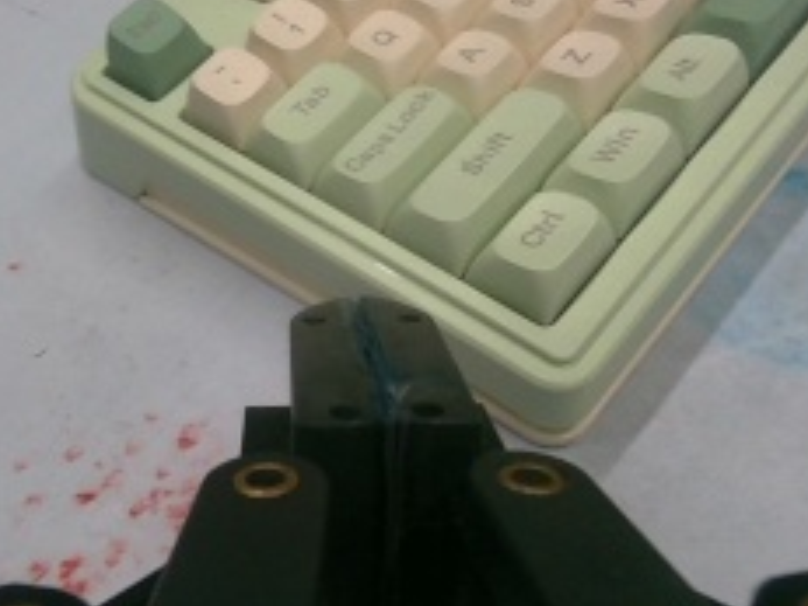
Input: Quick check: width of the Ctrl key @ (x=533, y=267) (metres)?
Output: Approximately 0.022 metres
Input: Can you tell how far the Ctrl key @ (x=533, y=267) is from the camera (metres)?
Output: Approximately 0.129 metres
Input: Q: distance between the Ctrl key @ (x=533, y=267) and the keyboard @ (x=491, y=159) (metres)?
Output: Approximately 0.026 metres
